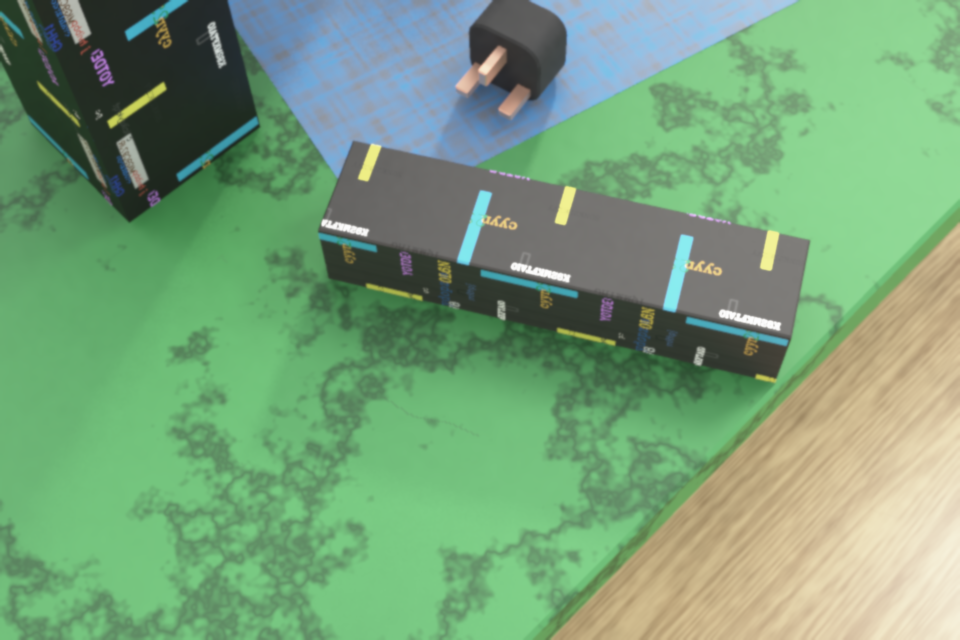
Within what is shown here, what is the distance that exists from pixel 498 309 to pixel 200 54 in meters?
0.15

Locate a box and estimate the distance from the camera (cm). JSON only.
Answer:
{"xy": [565, 260], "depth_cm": 53.2}

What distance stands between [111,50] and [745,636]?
0.99 metres

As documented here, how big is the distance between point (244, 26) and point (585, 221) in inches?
7.91

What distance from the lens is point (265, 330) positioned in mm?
563

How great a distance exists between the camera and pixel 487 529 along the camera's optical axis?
521 mm

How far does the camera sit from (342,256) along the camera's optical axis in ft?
1.82

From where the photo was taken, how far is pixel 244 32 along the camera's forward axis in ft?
2.09

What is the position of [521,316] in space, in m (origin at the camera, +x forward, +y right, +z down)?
(0.556, 0.016, -0.001)

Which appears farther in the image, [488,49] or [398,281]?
[488,49]

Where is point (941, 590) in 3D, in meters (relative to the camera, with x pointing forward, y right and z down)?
(1.353, 0.443, 0.259)

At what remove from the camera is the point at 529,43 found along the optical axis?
1.918 ft

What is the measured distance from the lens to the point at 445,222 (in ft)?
1.77

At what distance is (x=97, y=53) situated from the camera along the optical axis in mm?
507

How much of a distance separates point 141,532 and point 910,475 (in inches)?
41.33

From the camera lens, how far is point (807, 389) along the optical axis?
1.46m

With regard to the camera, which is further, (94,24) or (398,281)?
(398,281)
